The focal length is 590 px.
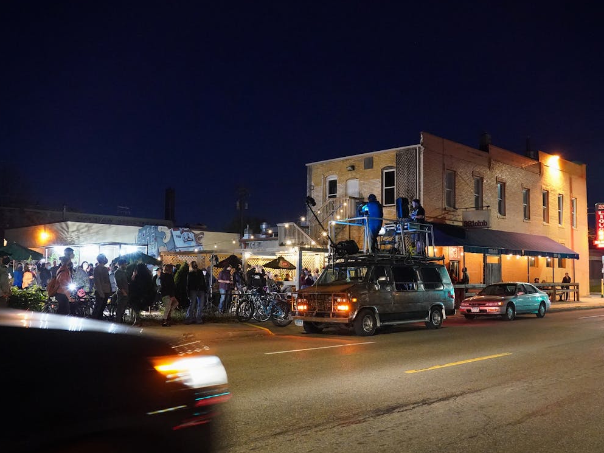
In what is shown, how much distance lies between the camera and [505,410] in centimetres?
677

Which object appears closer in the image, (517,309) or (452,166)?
(517,309)

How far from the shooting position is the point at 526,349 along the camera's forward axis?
12.2m

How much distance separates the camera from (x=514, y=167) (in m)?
33.3

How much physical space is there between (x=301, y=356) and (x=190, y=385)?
24.4 feet

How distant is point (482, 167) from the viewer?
30.8 metres

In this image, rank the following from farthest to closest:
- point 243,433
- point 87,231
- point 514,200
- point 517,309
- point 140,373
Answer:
point 514,200, point 87,231, point 517,309, point 243,433, point 140,373

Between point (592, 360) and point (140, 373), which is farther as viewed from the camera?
point (592, 360)

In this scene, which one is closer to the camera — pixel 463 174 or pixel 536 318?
pixel 536 318

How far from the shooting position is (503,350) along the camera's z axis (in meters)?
12.0

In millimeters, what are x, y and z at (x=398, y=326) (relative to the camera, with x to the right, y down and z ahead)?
(2985, 3092, 18015)

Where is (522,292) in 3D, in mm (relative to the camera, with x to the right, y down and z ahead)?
(8451, 2546, 22238)

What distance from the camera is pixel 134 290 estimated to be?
15.4m

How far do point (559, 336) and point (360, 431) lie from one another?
35.0ft

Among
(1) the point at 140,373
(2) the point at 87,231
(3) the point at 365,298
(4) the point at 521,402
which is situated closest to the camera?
(1) the point at 140,373

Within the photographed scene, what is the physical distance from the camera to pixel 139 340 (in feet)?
13.1

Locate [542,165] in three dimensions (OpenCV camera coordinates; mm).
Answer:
(14722, -3712, 35327)

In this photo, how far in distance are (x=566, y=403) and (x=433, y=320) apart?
10073mm

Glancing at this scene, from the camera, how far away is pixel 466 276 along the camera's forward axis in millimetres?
26206

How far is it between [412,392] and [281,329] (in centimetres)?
941

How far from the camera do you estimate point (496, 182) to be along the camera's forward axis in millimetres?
31814

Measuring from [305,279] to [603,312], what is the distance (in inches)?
558

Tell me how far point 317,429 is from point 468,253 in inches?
966
